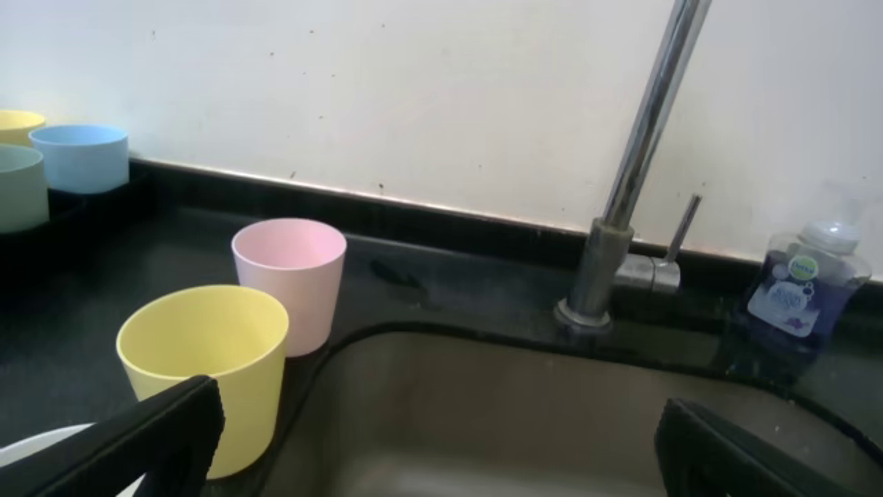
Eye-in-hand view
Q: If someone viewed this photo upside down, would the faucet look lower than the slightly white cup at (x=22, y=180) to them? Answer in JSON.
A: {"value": "no"}
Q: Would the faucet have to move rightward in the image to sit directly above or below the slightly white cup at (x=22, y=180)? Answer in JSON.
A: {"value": "no"}
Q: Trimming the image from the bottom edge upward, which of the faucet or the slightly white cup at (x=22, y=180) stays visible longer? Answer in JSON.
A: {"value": "the slightly white cup"}
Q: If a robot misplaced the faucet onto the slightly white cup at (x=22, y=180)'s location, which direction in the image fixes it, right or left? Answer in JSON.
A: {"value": "right"}
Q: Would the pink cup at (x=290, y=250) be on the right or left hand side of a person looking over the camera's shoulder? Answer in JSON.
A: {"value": "left"}
